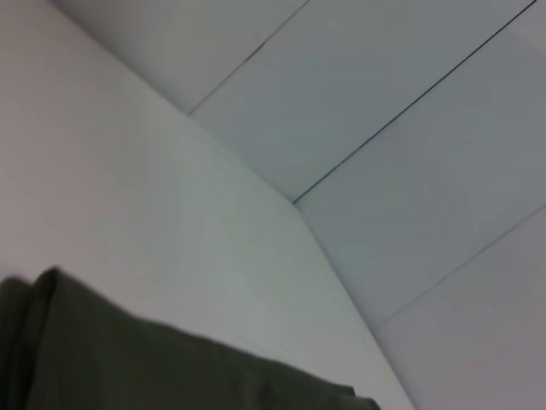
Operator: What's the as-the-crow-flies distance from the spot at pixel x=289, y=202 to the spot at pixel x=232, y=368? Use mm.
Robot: ~817 mm
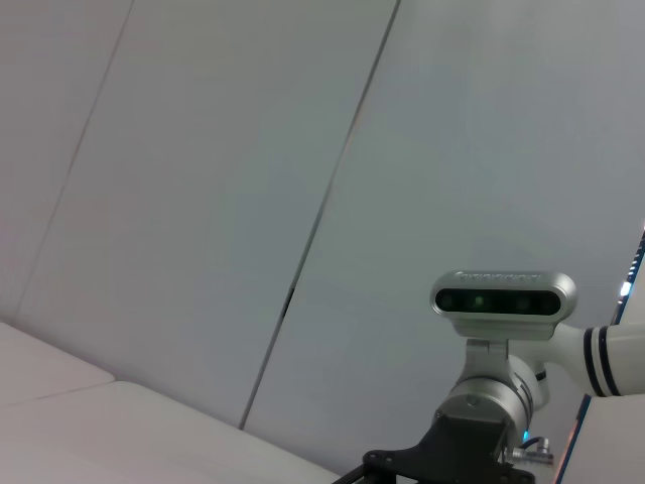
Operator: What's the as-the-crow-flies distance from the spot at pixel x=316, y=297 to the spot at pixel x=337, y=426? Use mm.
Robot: ~170 mm
